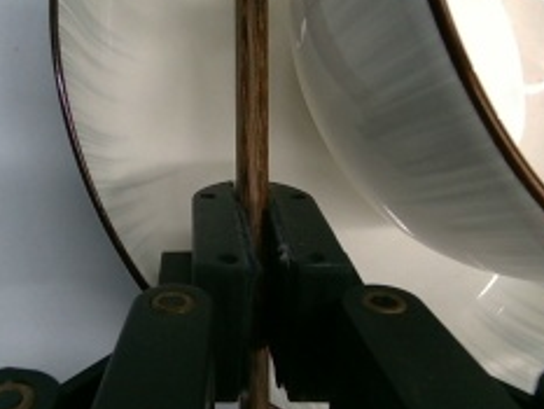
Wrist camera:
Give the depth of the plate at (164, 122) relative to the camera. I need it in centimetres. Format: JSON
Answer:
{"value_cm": 11.6}
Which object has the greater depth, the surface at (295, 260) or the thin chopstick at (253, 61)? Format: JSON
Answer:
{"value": "thin chopstick at (253, 61)"}
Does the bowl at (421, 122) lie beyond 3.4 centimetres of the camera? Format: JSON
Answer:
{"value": true}
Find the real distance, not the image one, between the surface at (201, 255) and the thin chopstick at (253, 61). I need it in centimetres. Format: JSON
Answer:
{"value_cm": 4.3}
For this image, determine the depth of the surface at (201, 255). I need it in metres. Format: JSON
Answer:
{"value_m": 0.077}
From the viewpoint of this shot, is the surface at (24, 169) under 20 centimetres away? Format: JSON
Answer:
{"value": true}
